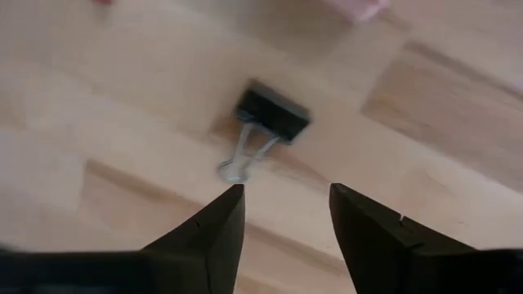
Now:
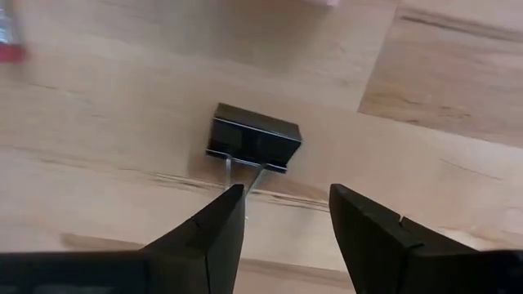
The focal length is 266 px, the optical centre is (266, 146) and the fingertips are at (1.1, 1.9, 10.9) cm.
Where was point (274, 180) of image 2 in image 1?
[278, 150]
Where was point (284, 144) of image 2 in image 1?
[295, 122]
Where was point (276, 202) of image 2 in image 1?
[274, 171]
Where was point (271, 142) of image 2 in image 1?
[286, 118]
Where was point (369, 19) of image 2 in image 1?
[384, 40]
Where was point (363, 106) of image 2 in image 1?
[363, 108]
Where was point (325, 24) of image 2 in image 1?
[349, 36]
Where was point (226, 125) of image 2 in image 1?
[255, 97]
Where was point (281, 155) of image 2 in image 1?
[290, 131]
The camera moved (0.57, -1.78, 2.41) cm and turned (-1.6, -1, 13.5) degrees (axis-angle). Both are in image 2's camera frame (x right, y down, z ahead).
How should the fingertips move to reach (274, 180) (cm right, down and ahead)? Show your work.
Match in image 1: (278, 150)
Lens distortion: small
With the camera's turn undone = (278, 150) rotated by (1.6, 1, -13.5) degrees = (282, 139)
Disparity in y = 139 − 180 = -41 px
Pixels from centre = 139 − 146 = -7 px
Depth = (focal length × move down − pixels from centre × move ahead) / disparity = (266 × (-1.78) − (-7) × 2.41) / (-41) = (-473.48 − (-16.87)) / (-41) = -456.61 / (-41) = 11.1 cm
Right of the camera = (x − centre x) × depth / focal length = (274 − 266) × 11.1 / 266 = 0.3 cm
Down from the camera = (y − centre y) × depth / focal length = (180 − 146) × 11.1 / 266 = 1.4 cm
Offset = (right, down, depth) − fingertips = (0.3, 1.4, 11.1) − (1.1, 1.9, 10.9) = (-0.8, -0.5, 0.2) cm
Between the fingers? yes
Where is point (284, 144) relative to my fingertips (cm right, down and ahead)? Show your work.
Match in image 1: (295, 122)
Lens distortion: small
With the camera's turn undone = (295, 122) rotated by (1.6, 1, -13.5) degrees = (292, 108)
Disparity in y = 108 − 144 = -36 px
Pixels from centre = 108 − 146 = -38 px
Depth = (focal length × move down − pixels from centre × move ahead) / disparity = (266 × (-1.78) − (-38) × 2.41) / (-36) = (-473.48 − (-91.58)) / (-36) = -381.9 / (-36) = 10.6 cm
Right of the camera = (x − centre x) × depth / focal length = (284 − 266) × 10.6 / 266 = 0.7 cm
Down from the camera = (y − centre y) × depth / focal length = (144 − 146) × 10.6 / 266 = -0.1 cm
Offset = (right, down, depth) − fingertips = (0.7, -0.1, 10.6) − (1.1, 1.9, 10.9) = (-0.4, -2.0, -0.3) cm
Between the fingers? no
